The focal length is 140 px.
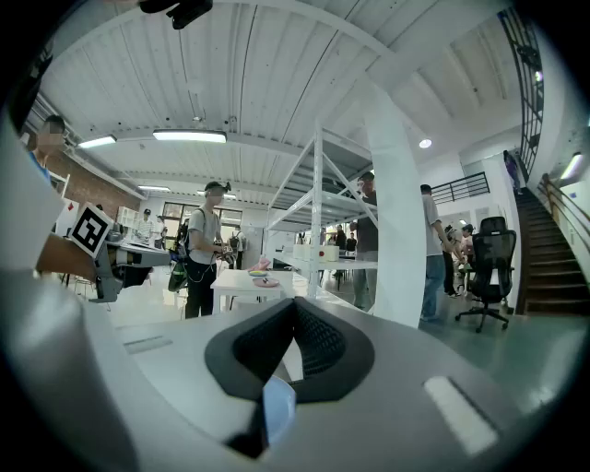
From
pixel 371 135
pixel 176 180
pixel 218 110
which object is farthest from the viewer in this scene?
pixel 176 180

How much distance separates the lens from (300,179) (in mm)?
1459

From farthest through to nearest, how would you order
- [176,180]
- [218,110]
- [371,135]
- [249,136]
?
[176,180]
[249,136]
[218,110]
[371,135]

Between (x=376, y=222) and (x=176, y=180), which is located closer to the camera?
(x=376, y=222)

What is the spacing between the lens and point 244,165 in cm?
294.9

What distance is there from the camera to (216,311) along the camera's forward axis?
93.9cm

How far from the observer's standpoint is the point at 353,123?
1.622 m

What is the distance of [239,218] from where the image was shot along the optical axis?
4616mm

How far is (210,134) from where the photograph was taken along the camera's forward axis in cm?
145.7

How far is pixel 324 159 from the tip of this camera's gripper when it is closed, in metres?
0.854

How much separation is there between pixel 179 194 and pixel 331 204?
564.1 cm

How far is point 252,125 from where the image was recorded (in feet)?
5.902

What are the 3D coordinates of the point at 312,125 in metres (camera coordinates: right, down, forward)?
(0.252, -1.563, 1.782)

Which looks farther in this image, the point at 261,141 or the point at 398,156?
the point at 261,141

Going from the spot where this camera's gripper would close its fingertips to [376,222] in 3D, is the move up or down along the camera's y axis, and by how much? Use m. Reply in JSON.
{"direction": "up", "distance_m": 0.107}

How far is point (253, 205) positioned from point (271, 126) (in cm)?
319.9

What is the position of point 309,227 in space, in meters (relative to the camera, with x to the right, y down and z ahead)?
(0.194, -0.051, 2.028)

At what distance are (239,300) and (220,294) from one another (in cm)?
172.8

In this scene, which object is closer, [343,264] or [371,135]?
[343,264]

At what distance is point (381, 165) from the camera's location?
2.684 ft

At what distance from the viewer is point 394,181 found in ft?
2.389

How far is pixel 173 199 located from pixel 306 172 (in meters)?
5.361

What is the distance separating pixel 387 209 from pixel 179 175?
15.604 feet

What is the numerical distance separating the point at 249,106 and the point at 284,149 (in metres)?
0.884

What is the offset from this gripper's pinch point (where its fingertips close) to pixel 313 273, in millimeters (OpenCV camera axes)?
(96, 160, 568)

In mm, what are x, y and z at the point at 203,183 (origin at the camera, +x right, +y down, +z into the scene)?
(-2578, -1302, 3352)

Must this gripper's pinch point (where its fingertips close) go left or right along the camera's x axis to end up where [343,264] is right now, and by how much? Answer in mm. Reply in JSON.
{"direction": "right", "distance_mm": 280}
